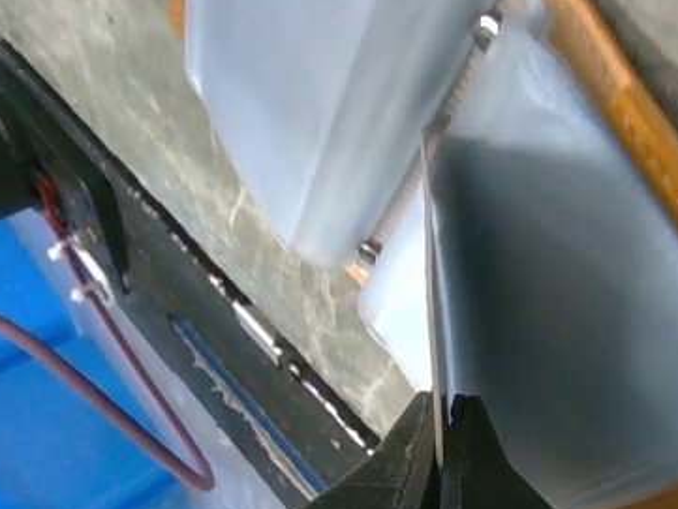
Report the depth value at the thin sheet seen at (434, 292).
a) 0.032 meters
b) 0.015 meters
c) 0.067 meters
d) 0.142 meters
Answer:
d
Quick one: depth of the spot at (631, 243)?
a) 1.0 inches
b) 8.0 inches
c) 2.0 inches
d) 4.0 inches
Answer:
d
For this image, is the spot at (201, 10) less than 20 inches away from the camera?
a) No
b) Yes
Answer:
b
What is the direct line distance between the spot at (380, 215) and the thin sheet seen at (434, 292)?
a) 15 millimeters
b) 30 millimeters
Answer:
b
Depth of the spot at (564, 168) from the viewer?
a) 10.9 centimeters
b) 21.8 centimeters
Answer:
a
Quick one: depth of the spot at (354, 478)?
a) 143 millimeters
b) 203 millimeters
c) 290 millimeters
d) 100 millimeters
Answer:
d
